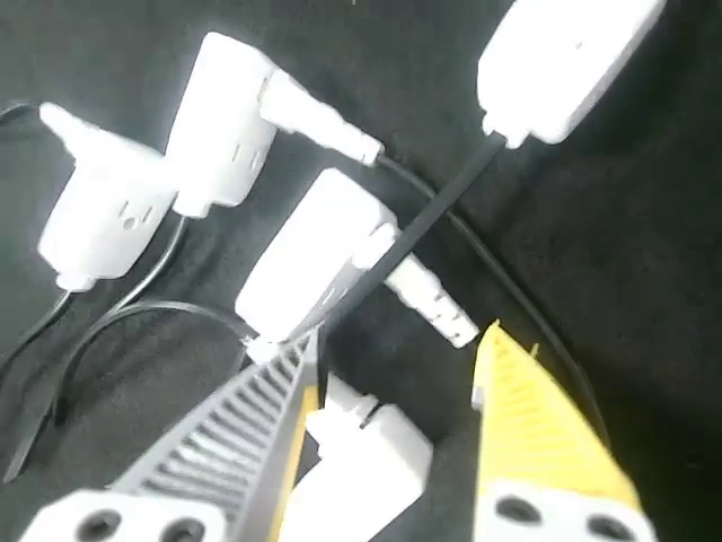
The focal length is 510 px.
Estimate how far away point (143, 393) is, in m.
0.189
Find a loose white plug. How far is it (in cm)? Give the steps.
Location: (361, 451)
Edges: (319, 461), (424, 487)
Size in the image = sqrt((424 - 319)^2 + (487 - 461)^2) = 108 px
Physical size ≈ 3.0 cm
Depth = focal length * physical size / size in the image = 510 * 3.0 / 108 = 14.2 cm
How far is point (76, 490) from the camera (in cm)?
19.6
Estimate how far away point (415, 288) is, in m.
0.142
